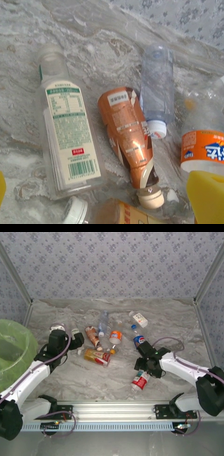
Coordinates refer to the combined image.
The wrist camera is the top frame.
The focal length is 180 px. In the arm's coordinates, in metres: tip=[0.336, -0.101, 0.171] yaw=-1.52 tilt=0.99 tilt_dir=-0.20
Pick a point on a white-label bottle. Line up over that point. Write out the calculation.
White-label bottle: at (67, 140)
Spot straight below the gripper: (59, 194)
Error right in the image ≈ 0.003 m
Error up in the image ≈ 0.051 m
Image right, in the arm's axes = (cos(yaw), sin(yaw)) = (cos(-1.52), sin(-1.52)) = (0.051, -0.999)
Image up, in the arm's axes = (-sin(yaw), cos(yaw)) = (0.999, 0.051)
Move = error right · image right + error up · image up = 0.003 · (0.051, -0.999) + 0.051 · (0.999, 0.051) = (0.051, 0.000) m
Target = tip + move = (0.336, -0.101) + (0.051, 0.000) = (0.387, -0.101) m
Distance to move = √(0.051² + 0.000²) = 0.051 m
Lined up to begin with (within 0.02 m)? 0.051 ≥ 0.02, so no
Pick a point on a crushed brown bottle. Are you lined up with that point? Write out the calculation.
Crushed brown bottle: at (127, 133)
Spot straight below the gripper: (59, 194)
Error right in the image ≈ 0.083 m
Error up in the image ≈ 0.075 m
Image right, in the arm's axes = (cos(yaw), sin(yaw)) = (cos(-1.52), sin(-1.52)) = (0.051, -0.999)
Image up, in the arm's axes = (-sin(yaw), cos(yaw)) = (0.999, 0.051)
Move = error right · image right + error up · image up = 0.083 · (0.051, -0.999) + 0.075 · (0.999, 0.051) = (0.079, -0.079) m
Target = tip + move = (0.336, -0.101) + (0.079, -0.079) = (0.415, -0.180) m
Distance to move = √(0.079² + (-0.079)²) = 0.112 m
Lined up (within 0.02 m)? 0.112 ≥ 0.02, so no
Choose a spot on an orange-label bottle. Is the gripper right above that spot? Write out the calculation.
Orange-label bottle: at (207, 151)
Spot straight below the gripper: (59, 194)
Error right in the image ≈ 0.203 m
Error up in the image ≈ 0.061 m
Image right, in the arm's axes = (cos(yaw), sin(yaw)) = (cos(-1.52), sin(-1.52)) = (0.051, -0.999)
Image up, in the arm's axes = (-sin(yaw), cos(yaw)) = (0.999, 0.051)
Move = error right · image right + error up · image up = 0.203 · (0.051, -0.999) + 0.061 · (0.999, 0.051) = (0.071, -0.200) m
Target = tip + move = (0.336, -0.101) + (0.071, -0.200) = (0.407, -0.301) m
Distance to move = √(0.071² + (-0.200)²) = 0.212 m
Lined up (within 0.02 m)? 0.212 ≥ 0.02, so no
